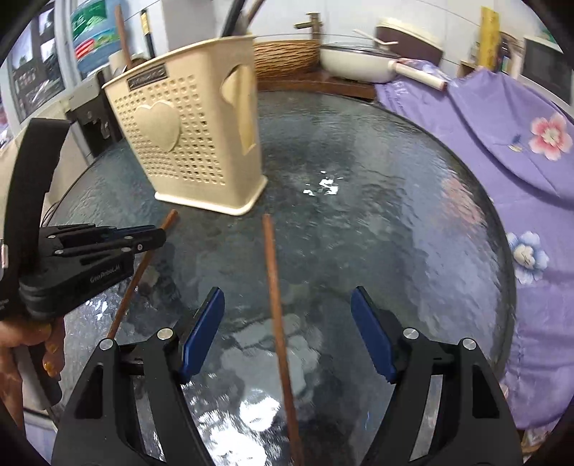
| the white pan located at (355, 61) → the wicker basket located at (287, 57) length | 0.233 metres. |
| the white pan located at (355, 61) camera range | 0.498 metres. |
| closer one (the spot at (375, 128), the wicker basket located at (287, 57)) | The spot at (375, 128). |
| the spot at (135, 243) or the spot at (248, 394) in front | The spot at (248, 394). |
| range offset the spot at (349, 203) behind the spot at (151, 69) | 0.113 metres. |
| Euclidean the spot at (222, 340)–the spot at (151, 69) | 0.201 metres. |
| the spot at (146, 79) observed depth | 0.110 metres. |
| the spot at (222, 340) distance from lens | 0.136 metres. |
